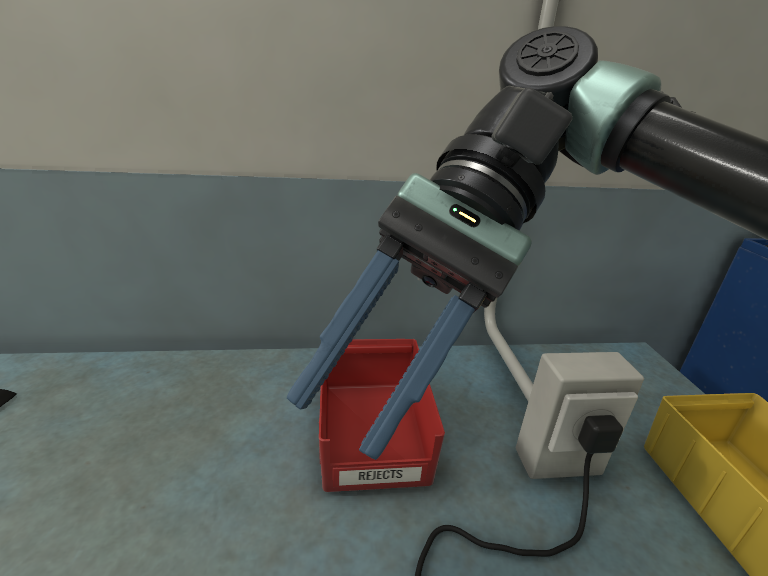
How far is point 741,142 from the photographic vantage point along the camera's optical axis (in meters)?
0.20

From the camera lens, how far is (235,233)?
0.68 meters

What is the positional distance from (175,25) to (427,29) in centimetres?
33.6

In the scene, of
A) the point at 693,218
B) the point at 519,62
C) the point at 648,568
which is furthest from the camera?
the point at 693,218

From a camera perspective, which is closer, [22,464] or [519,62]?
[519,62]

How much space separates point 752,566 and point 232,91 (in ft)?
2.73

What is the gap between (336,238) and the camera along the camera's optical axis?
70.1 cm

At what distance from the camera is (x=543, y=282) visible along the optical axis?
786 mm

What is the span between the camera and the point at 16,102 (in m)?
0.56

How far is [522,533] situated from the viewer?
458 mm

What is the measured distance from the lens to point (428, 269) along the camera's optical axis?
0.854 feet

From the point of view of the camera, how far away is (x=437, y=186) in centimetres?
24.2

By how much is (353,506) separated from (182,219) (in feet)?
1.62

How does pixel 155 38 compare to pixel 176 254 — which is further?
pixel 176 254

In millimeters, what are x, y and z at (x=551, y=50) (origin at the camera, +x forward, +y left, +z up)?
(250, -101, 143)

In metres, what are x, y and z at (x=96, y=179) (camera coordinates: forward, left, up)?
(0.617, 0.428, 0.162)

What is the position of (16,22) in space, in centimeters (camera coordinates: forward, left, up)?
(52.5, 46.5, 33.6)

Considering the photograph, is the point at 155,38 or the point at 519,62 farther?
the point at 155,38

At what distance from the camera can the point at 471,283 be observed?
237mm

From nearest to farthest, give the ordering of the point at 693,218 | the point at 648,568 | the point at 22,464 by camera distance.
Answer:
the point at 648,568 → the point at 22,464 → the point at 693,218

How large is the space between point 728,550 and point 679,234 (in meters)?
0.53

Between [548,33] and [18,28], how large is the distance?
2.139 ft

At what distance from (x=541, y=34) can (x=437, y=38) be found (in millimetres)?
379
